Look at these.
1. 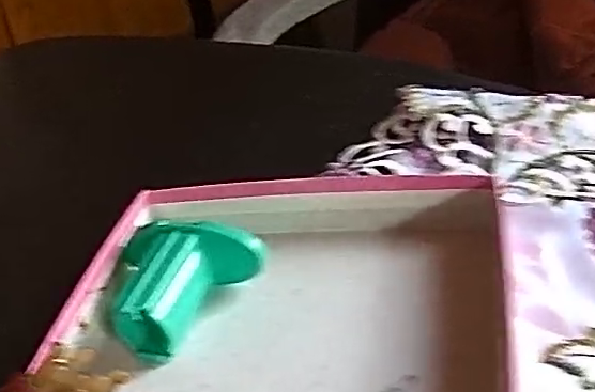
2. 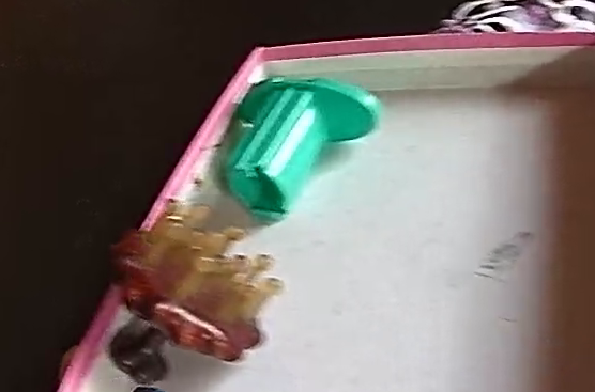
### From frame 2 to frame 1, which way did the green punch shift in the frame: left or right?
left

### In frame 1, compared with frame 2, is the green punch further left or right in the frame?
left

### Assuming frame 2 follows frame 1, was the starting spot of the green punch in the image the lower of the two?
yes

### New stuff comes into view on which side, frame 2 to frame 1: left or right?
right

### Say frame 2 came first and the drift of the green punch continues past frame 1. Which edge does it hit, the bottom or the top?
the bottom

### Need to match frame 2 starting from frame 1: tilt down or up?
down

